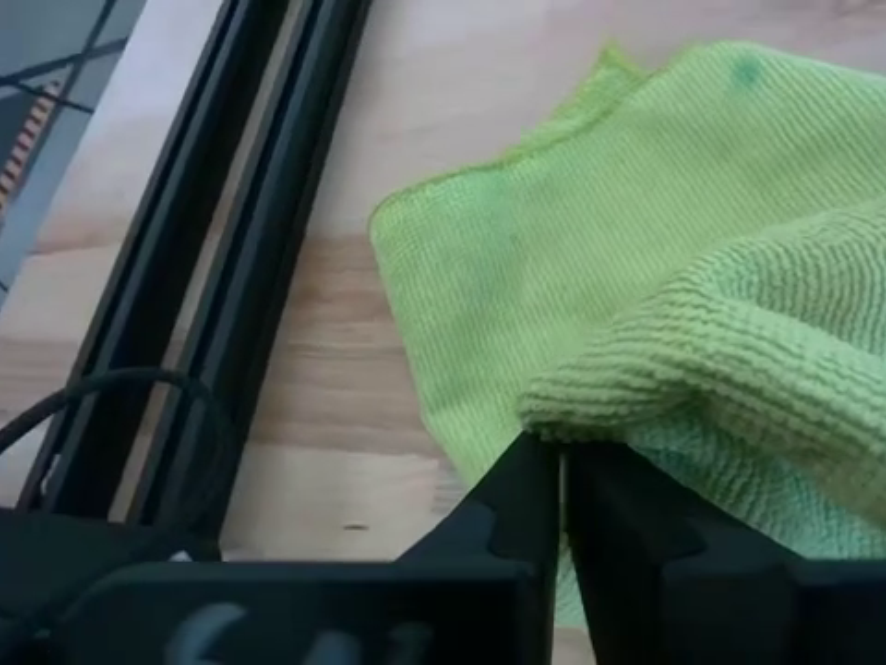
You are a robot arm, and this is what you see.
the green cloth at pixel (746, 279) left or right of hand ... Right.
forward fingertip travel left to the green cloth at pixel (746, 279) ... 0.8 centimeters.
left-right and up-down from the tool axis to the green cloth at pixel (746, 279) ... Right by 3.4 centimeters; up by 2.9 centimeters.
